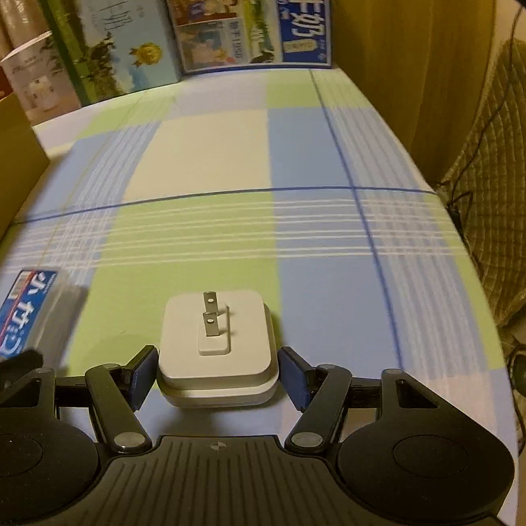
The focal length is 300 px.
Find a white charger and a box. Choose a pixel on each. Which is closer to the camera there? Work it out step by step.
White charger: pixel (217, 338), depth ≈ 12.8 cm
Box: pixel (35, 70), depth ≈ 40.2 cm
Comparison: 12.8 < 40.2
Closer to the camera: white charger
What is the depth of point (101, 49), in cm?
39.4
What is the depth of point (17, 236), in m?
0.298
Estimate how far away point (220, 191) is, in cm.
27.2
